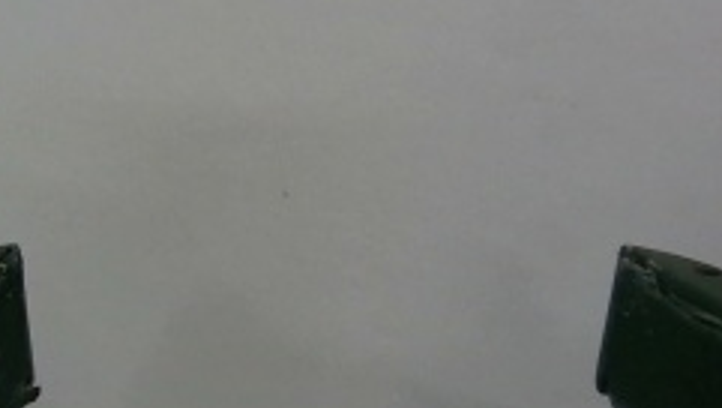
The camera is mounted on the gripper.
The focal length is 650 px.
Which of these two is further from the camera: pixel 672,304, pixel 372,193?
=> Pixel 372,193 is further.
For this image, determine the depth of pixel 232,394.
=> The camera is 125 mm from pixel 232,394.
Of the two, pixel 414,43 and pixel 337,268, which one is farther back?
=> Pixel 414,43 is deeper.
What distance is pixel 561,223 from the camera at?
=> 160 mm or so.
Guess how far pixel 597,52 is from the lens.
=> I'd say 195 mm.
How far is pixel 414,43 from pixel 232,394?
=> About 110 mm, straight-line.
